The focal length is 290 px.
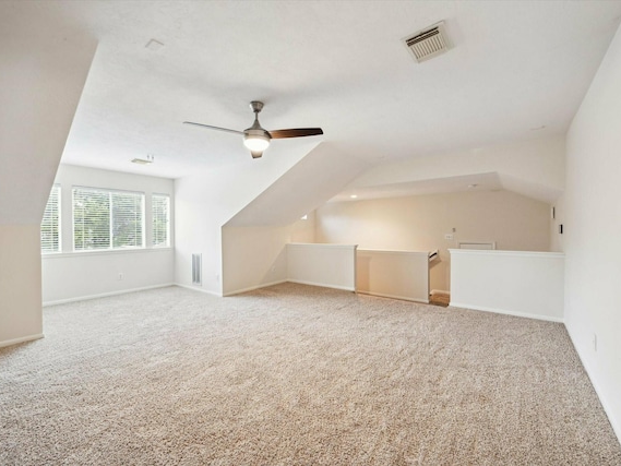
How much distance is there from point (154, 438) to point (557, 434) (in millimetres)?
2538

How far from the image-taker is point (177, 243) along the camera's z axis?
6.49 meters

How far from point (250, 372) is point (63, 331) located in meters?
2.81

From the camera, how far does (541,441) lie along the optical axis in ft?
5.97

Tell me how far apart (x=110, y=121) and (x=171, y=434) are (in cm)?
314

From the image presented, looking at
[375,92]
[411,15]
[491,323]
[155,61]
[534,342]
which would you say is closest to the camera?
[411,15]

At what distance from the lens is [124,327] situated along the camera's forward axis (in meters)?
3.79

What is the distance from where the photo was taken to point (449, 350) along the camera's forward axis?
10.2 feet

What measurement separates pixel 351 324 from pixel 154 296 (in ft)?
12.5

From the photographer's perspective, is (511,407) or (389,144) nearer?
(511,407)

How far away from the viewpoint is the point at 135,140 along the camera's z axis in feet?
12.4

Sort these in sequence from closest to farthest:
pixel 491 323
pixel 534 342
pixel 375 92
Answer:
pixel 375 92
pixel 534 342
pixel 491 323

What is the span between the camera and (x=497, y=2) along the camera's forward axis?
64.3 inches

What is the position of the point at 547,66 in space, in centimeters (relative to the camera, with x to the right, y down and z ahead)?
(181, -128, 227)

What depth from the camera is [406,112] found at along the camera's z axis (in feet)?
10.3

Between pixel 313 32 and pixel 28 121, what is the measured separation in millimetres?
2432

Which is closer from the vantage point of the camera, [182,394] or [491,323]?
[182,394]

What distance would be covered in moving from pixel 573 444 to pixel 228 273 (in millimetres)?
4989

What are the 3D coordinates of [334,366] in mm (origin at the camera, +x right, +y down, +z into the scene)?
(227, 1269, 2777)

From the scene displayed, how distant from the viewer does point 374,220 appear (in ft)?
28.1

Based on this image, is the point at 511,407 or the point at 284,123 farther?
the point at 284,123

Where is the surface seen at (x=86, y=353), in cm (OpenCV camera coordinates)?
(-239, 128, 303)

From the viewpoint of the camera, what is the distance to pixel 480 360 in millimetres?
2887
